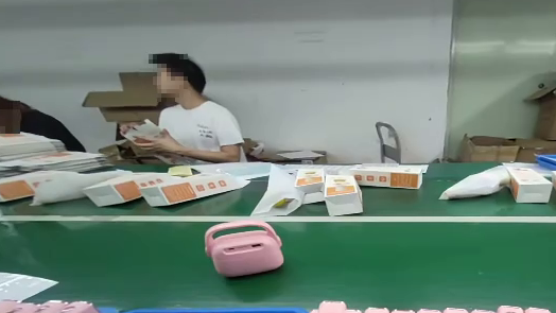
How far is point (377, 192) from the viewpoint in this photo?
104.2 centimetres

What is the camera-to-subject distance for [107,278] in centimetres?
150.1

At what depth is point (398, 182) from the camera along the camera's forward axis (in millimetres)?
1035

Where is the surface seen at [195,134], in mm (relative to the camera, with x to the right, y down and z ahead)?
(-401, -122, 2146)

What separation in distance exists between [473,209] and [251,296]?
2.162ft

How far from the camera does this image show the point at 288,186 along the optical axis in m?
0.99

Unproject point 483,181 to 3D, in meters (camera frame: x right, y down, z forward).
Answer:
(0.553, 0.057, 0.849)

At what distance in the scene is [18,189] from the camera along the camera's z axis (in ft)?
4.44

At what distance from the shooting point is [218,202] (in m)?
1.20

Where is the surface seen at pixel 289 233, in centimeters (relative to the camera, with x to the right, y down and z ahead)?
(1.5, 24.5, 85.3)

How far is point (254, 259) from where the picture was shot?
56.7 cm

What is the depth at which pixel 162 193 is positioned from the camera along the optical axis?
108.6 centimetres

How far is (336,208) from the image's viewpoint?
2.728 feet
